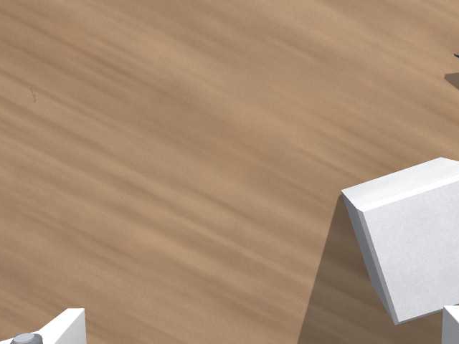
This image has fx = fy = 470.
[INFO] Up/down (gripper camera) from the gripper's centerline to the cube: up
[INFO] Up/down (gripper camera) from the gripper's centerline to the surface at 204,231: up
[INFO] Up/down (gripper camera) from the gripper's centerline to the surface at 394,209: up
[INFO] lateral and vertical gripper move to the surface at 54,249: left by 87 mm and up by 10 mm
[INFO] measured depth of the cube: 149 mm
